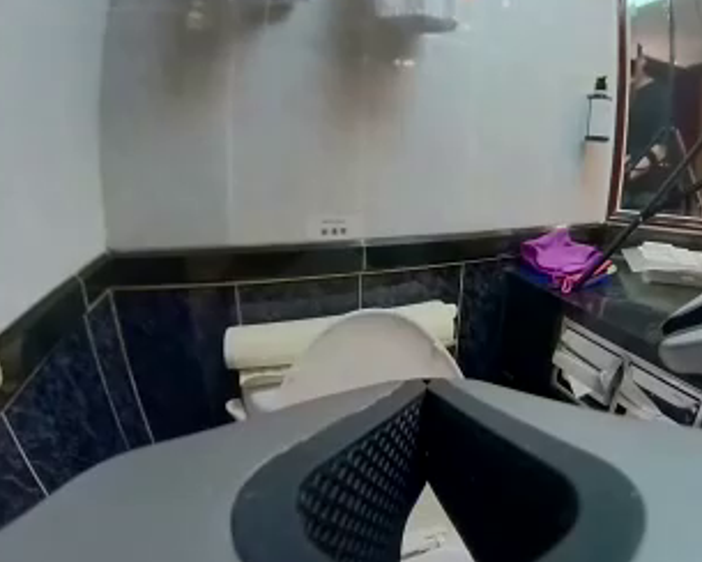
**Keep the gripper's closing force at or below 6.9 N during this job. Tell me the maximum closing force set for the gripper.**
The gripper's closing force is limited to 6.9 N.

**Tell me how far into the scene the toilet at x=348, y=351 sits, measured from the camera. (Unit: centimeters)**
52.2

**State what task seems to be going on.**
Probably cleaning or tidying a bathroom

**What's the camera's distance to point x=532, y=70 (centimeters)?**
60.3

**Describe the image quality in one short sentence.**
The picture is somewhat soft and blurry, with wide-angle distortion.

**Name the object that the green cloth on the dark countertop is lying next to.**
The cloth is purple, not green.

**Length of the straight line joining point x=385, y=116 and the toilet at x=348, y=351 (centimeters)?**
41.1

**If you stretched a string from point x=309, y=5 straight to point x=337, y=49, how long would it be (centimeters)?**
9.2

